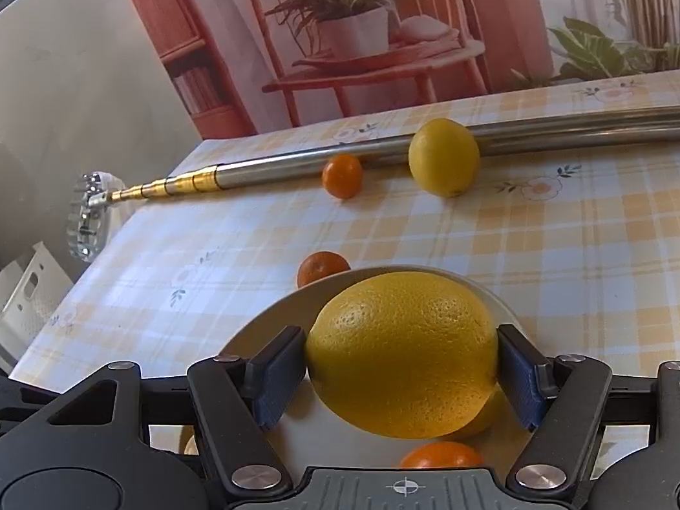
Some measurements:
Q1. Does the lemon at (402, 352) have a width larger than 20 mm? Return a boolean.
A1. true

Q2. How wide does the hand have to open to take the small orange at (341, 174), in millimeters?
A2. roughly 36 mm

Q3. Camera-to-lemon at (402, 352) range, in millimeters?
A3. It's about 113 mm away.

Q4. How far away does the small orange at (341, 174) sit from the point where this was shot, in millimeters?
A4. Estimated at 414 mm.

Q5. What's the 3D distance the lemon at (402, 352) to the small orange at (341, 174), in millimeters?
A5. Roughly 314 mm in a straight line.

